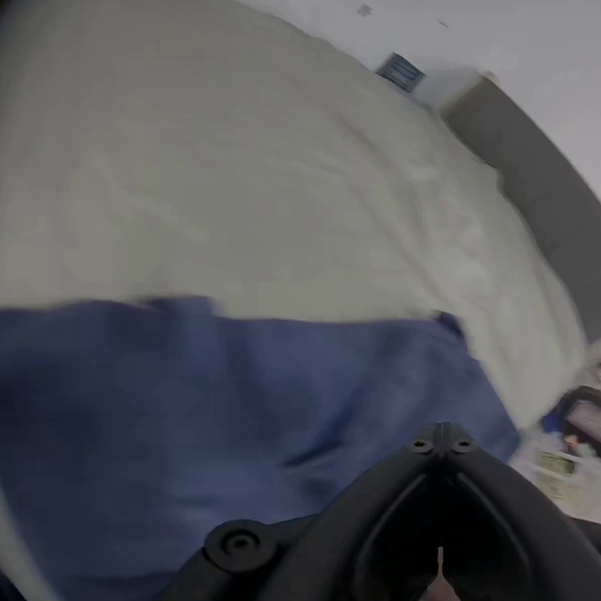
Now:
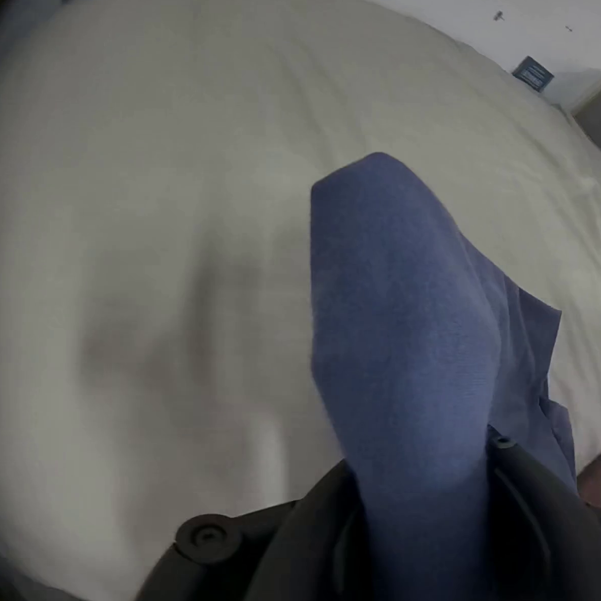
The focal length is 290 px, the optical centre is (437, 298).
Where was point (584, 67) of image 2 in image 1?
[459, 64]
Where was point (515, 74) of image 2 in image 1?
[379, 72]
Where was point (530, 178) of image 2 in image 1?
[325, 168]
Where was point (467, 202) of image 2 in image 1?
[191, 203]
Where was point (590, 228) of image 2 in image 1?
[416, 225]
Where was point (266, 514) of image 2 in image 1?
on the gripper
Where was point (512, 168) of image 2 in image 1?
[297, 158]
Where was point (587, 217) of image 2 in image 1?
[415, 212]
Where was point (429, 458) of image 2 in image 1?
moved
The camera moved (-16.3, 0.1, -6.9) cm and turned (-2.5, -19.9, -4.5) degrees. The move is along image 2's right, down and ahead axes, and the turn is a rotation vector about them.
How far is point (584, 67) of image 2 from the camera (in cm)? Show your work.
Same point in image 1: (459, 64)
Lens distortion: too large to triangulate
Depth by eye ≈ 91.7 cm
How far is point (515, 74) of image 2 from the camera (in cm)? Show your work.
Same point in image 1: (379, 72)
Lens distortion: too large to triangulate
Depth by eye ≈ 95.1 cm
